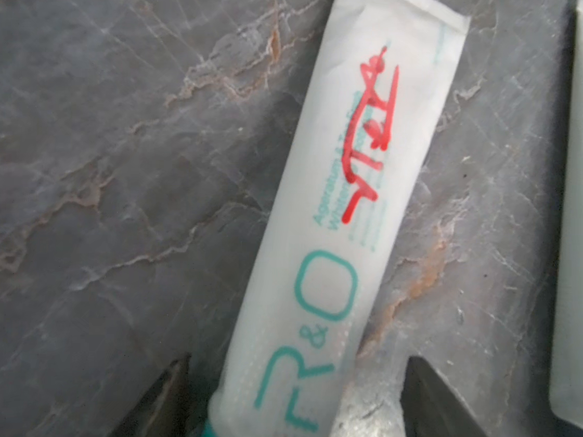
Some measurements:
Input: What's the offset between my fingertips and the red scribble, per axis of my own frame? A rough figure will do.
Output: Approximately 1 inch right, 2 inches up and 1 inch forward.
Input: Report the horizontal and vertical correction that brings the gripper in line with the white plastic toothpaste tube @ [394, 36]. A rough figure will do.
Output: Translate 1 inch right and 3 inches up.
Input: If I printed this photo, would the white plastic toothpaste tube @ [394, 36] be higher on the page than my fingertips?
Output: Yes.
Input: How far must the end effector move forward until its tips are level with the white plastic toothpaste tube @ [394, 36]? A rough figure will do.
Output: Approximately 2 inches.
